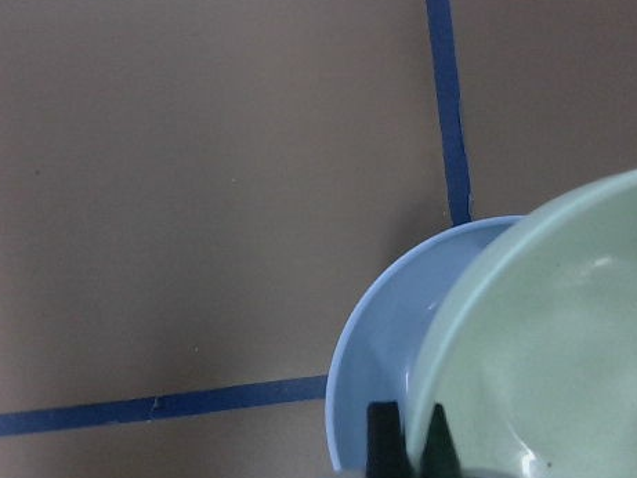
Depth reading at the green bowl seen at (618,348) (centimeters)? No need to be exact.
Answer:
18 centimetres.
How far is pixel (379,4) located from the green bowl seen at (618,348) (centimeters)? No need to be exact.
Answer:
Around 17 centimetres, point to point.
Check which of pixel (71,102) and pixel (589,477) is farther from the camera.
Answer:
Pixel (71,102) is more distant.
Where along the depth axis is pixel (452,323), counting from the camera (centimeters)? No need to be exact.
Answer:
Somewhere near 16 centimetres.
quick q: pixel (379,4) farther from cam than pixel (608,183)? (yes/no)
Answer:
Yes.
